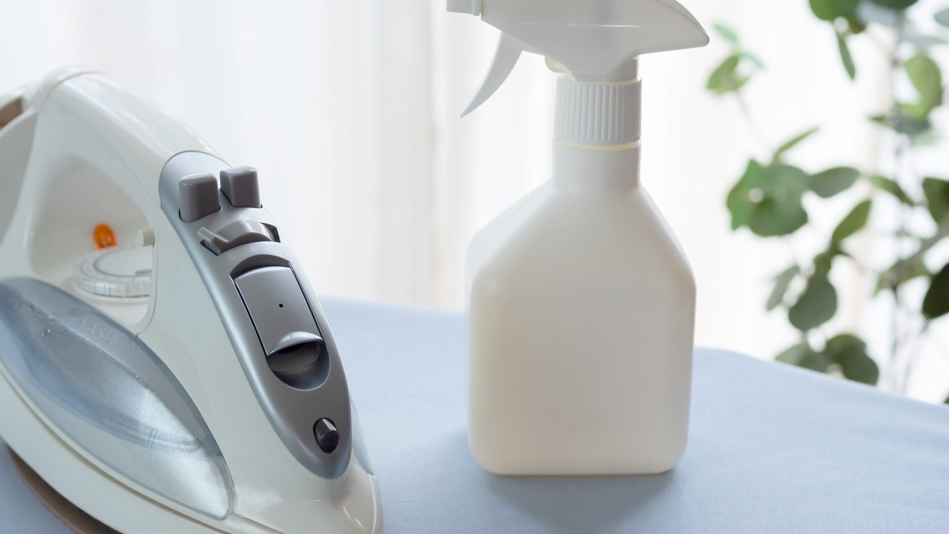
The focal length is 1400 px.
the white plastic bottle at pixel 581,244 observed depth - 20 inches
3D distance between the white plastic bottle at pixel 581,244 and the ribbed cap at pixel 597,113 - 2 inches
